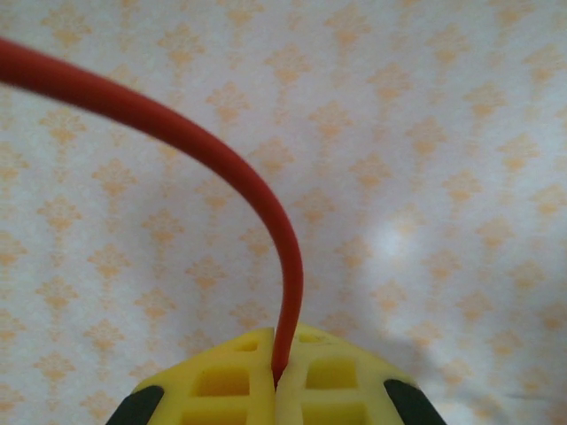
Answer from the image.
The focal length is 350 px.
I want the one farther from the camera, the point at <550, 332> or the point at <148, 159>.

The point at <550, 332>

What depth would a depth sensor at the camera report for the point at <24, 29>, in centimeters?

43.6 cm

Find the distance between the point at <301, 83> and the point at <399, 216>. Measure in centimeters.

23.9 cm

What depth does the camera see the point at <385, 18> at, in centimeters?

46.0 cm

